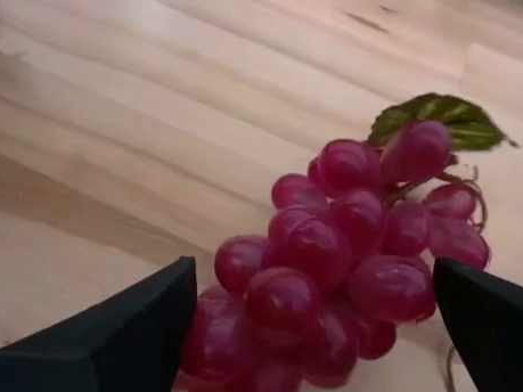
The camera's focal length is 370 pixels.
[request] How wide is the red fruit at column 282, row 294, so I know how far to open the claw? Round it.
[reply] 2 cm
